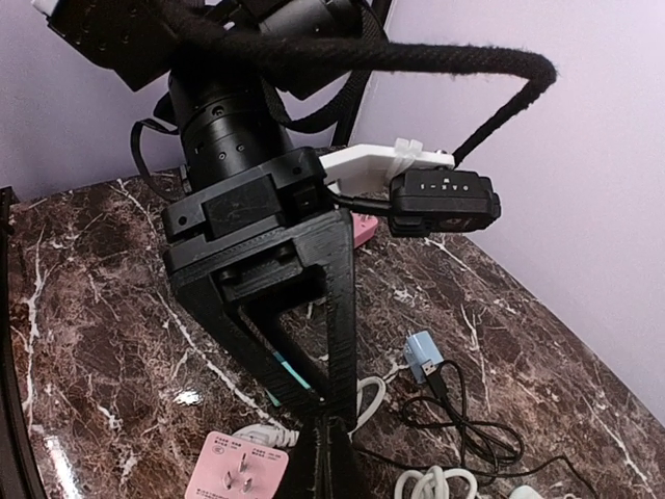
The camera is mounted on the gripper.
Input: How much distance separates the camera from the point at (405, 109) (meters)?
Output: 0.704 m from the camera.
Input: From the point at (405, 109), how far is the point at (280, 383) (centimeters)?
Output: Best guess: 70.8 cm.
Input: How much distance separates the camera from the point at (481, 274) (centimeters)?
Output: Estimated at 55.1 cm.
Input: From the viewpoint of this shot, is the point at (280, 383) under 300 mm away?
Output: Yes.
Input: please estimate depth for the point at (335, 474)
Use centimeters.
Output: I'd estimate 8.0 cm.
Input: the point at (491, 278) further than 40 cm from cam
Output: Yes.
